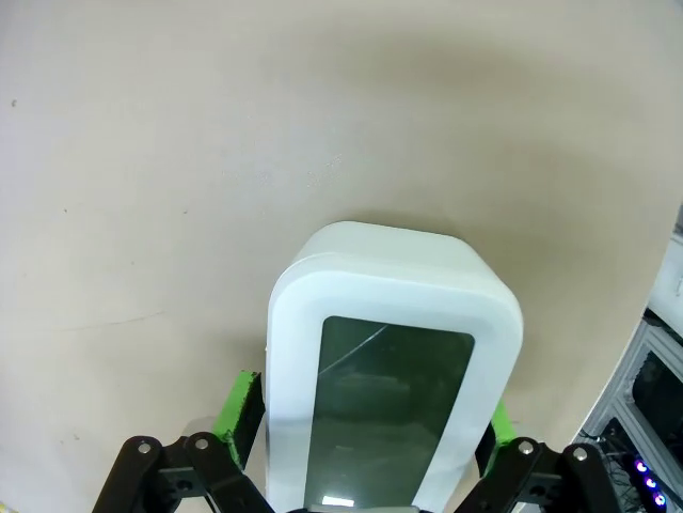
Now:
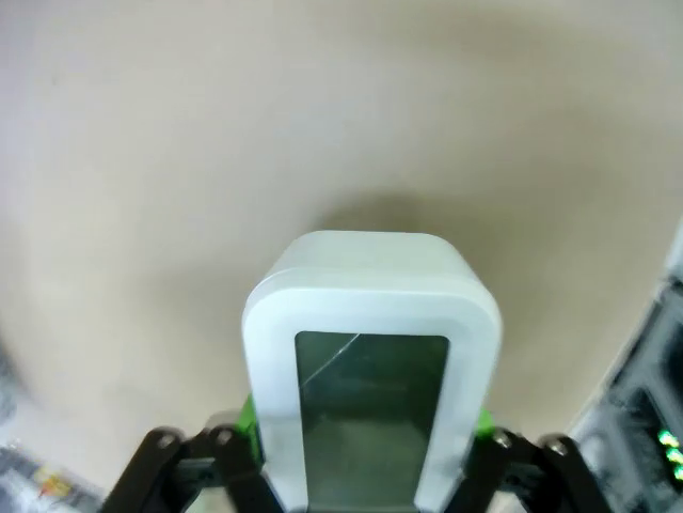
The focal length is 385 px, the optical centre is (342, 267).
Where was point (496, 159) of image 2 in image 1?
[463, 215]
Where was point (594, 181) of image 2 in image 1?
[570, 234]
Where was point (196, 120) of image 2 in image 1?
[137, 168]
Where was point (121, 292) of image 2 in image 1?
[66, 345]
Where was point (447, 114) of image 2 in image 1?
[409, 166]
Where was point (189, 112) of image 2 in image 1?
[129, 159]
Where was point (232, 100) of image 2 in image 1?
[173, 148]
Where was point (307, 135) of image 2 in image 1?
[254, 188]
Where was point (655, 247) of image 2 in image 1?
[633, 298]
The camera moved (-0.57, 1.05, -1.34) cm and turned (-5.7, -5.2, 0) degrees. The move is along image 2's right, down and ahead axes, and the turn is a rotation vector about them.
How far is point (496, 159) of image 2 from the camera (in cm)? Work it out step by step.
In image 1: (463, 215)
Lens distortion: too large to triangulate
Depth by eye ≈ 13.6 cm
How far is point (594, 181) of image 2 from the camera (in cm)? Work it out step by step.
In image 1: (570, 234)
Lens distortion: too large to triangulate
Depth by eye ≈ 13.3 cm
